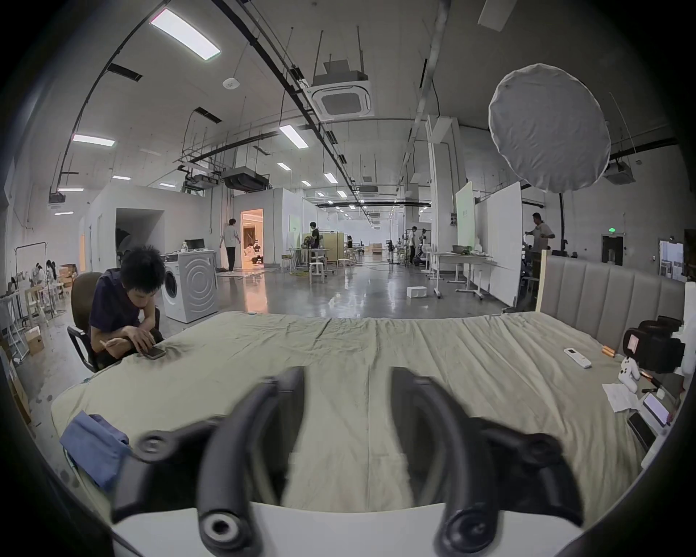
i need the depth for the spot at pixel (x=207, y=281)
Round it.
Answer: Maybe 2.22 metres.
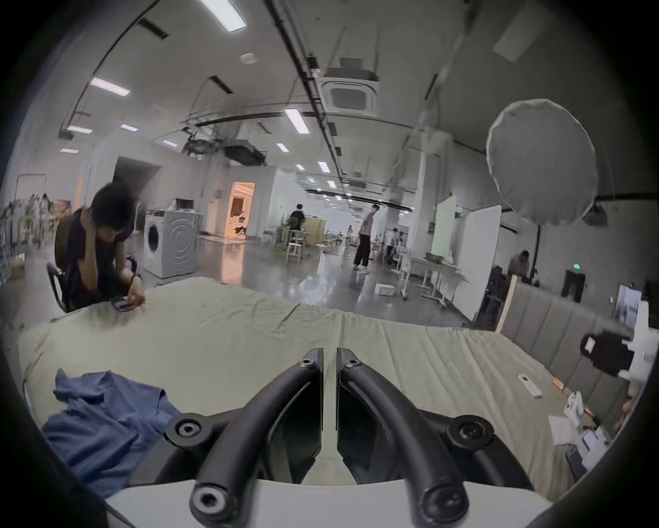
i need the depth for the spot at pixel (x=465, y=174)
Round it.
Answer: Maybe 5.08 metres.
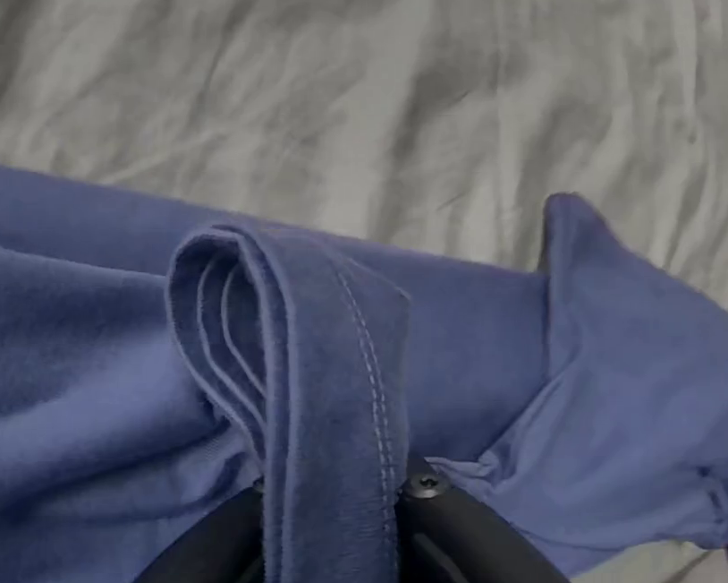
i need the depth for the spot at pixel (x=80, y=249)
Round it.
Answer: Maybe 0.11 metres.
